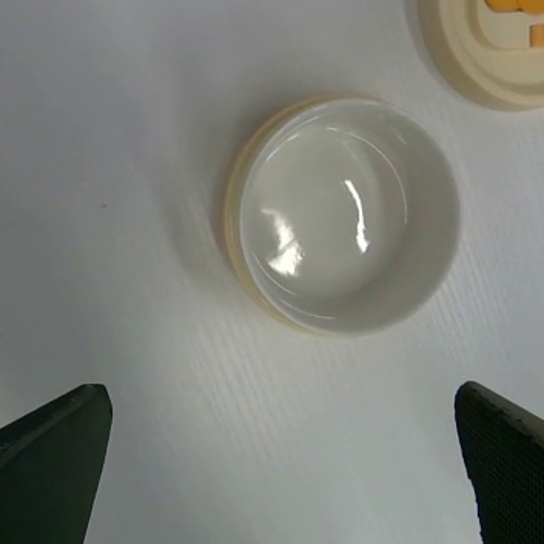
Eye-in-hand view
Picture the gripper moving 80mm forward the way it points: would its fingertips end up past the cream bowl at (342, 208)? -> no
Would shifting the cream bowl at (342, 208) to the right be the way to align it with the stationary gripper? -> no
